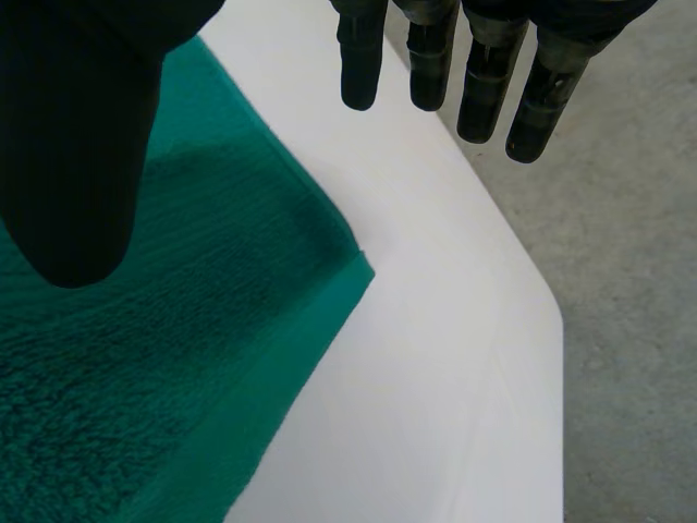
<question>How far off is the point at x=683, y=138 from whoever took this picture? Use a full sentence.</question>
<answer>The picture puts the point at x=683, y=138 at a depth of 48.3 centimetres.</answer>
<question>Measure how far the point at x=361, y=385 and the point at x=694, y=357 are from each other. Use a full sentence.</question>
<answer>A straight line from the point at x=361, y=385 to the point at x=694, y=357 would be 58.0 centimetres long.</answer>
<question>Next, the distance between the point at x=683, y=138 and the point at x=668, y=479. Use a full sentence.</question>
<answer>In the real scene, the point at x=683, y=138 and the point at x=668, y=479 are separated by 52.3 centimetres, point to point.</answer>
<question>What is the direct line distance between the point at x=427, y=422 and the point at x=643, y=113? Use a full sentence.</question>
<answer>The point at x=427, y=422 and the point at x=643, y=113 are 46.0 centimetres apart.</answer>
<question>Can you tell how far the point at x=361, y=385 is from the camera? Use a full sentence.</question>
<answer>Seen from the camera, the point at x=361, y=385 lies at a depth of 22.5 centimetres.</answer>
<question>Compare the depth of the point at x=694, y=357 and the point at x=668, y=479; which is closer to the camera? Use a full sentence.</question>
<answer>Of the two, the point at x=694, y=357 and the point at x=668, y=479, the one nearest the camera is the point at x=694, y=357.</answer>
<question>Estimate how far from the lens the point at x=514, y=429 is. Use a full sentence.</question>
<answer>From the viewpoint of this photo, the point at x=514, y=429 is 33.7 centimetres away.</answer>
<question>How far off is the point at x=643, y=113 from whoever took this picture? Use a full sentence.</question>
<answer>As far as I can tell, the point at x=643, y=113 is 49.0 centimetres from the camera.</answer>
